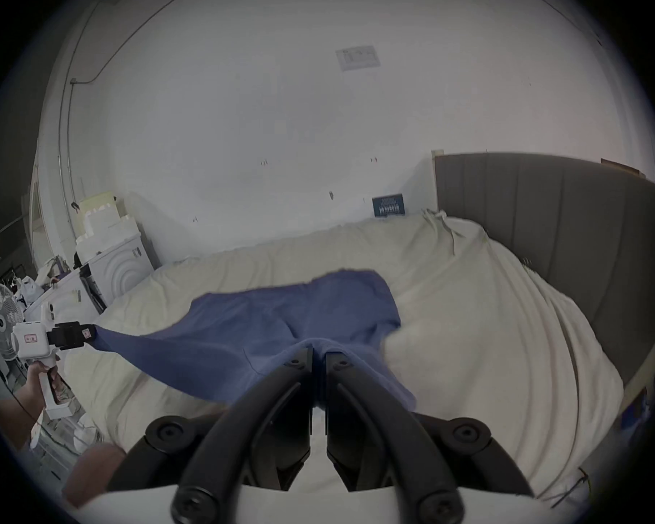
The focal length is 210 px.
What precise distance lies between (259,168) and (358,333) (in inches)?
42.92

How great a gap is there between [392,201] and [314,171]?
1.529 ft

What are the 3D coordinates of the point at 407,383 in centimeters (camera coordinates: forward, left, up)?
(26.3, -12.2, -18.3)

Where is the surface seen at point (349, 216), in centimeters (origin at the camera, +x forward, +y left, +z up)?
(116.2, -12.5, 26.5)

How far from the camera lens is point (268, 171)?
3.574ft

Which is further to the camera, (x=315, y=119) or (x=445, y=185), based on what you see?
(x=315, y=119)

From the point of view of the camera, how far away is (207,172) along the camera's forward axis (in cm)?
110.2

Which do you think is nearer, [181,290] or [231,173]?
[181,290]

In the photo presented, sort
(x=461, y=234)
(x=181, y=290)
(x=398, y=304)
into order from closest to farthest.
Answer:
1. (x=398, y=304)
2. (x=461, y=234)
3. (x=181, y=290)

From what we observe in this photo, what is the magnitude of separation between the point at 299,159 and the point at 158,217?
1252 millimetres

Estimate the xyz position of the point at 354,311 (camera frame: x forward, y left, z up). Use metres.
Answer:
(0.424, -0.058, -0.105)

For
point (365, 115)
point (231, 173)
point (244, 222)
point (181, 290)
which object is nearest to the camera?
point (181, 290)

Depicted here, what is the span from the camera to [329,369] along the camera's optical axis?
0.08 metres

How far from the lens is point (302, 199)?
114.3 centimetres

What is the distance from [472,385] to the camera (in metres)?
0.21

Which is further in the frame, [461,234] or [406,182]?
[406,182]

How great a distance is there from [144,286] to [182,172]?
80.9 cm

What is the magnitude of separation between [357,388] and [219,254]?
1.28m

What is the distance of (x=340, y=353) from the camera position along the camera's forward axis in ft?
0.33

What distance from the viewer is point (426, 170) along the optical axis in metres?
1.01

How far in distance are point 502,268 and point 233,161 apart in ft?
4.47

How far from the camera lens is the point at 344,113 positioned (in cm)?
91.7

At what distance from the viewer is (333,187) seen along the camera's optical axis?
3.616 ft
